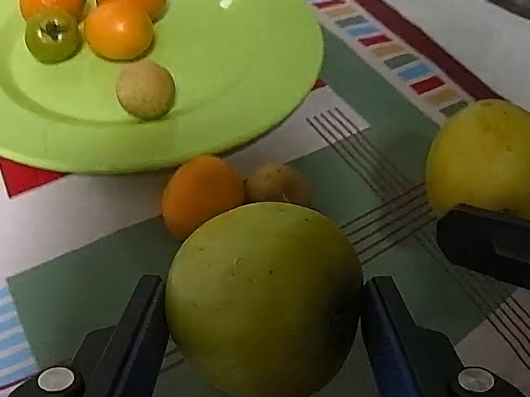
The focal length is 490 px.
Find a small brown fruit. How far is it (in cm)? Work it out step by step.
Position in the image: (277, 182)
Opposite edges: (244, 181), (307, 185)
Apparent size = √((307 − 244)² + (185 − 181)²) = 63 px
Real size ≈ 2.5 cm
Depth = focal length × real size / apparent size = 490 × 2.5 / 63 = 19.4 cm
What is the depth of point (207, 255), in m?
0.106
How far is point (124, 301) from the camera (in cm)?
17.1
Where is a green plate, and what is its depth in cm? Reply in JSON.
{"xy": [255, 34], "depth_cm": 28.1}
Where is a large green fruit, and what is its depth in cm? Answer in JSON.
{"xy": [263, 300], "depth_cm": 9.7}
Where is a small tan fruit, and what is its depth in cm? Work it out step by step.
Position in the image: (146, 90)
Opposite edges: (124, 68), (167, 112)
Apparent size = √((167 − 124)² + (112 − 68)²) = 62 px
Real size ≈ 2.9 cm
Depth = focal length × real size / apparent size = 490 × 2.9 / 62 = 22.9 cm
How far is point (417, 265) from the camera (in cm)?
19.9
